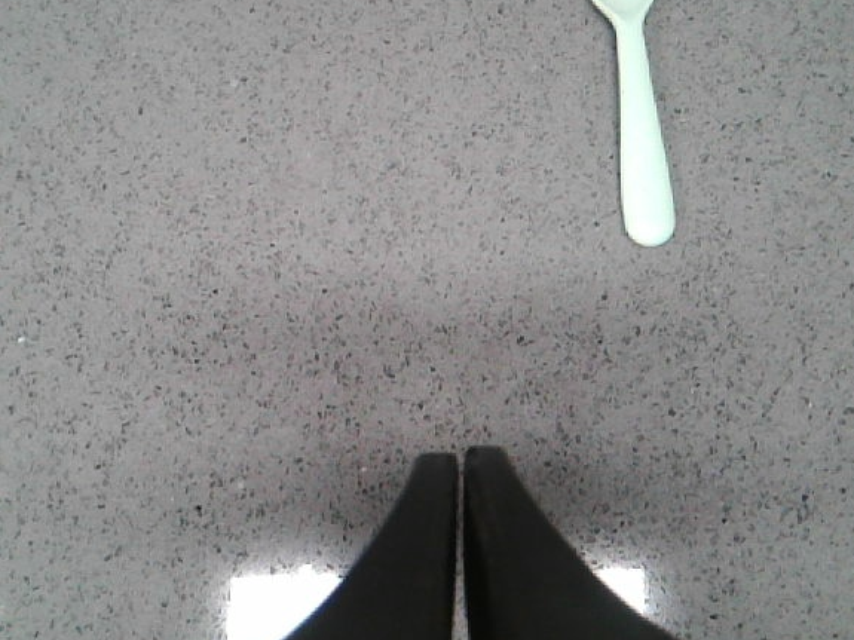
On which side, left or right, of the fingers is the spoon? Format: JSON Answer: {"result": "right"}
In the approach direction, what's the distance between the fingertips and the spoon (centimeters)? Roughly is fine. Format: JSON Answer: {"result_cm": 22}
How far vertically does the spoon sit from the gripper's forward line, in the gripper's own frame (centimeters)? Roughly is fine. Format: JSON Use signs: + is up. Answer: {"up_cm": 1}
